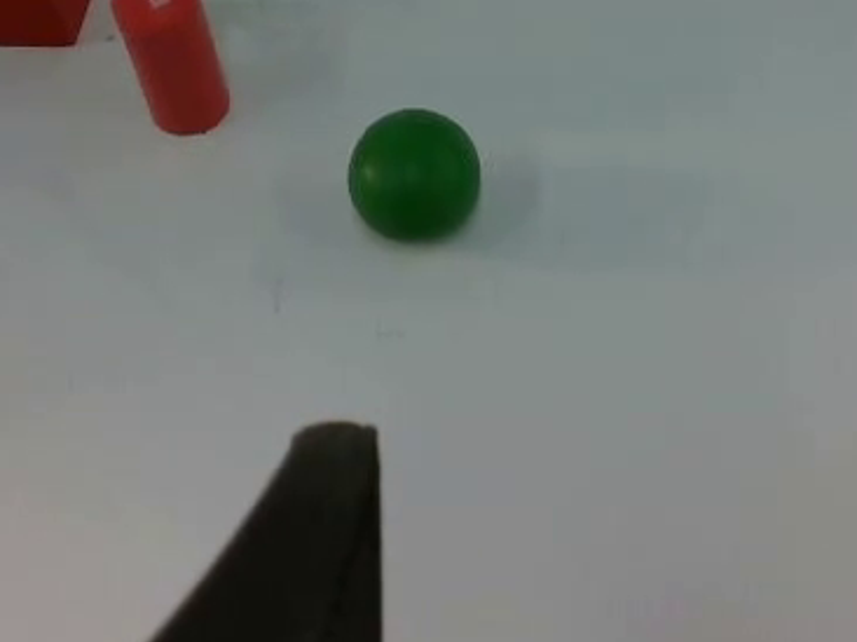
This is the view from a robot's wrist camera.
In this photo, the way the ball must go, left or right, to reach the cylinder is left.
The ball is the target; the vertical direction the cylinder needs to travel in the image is down.
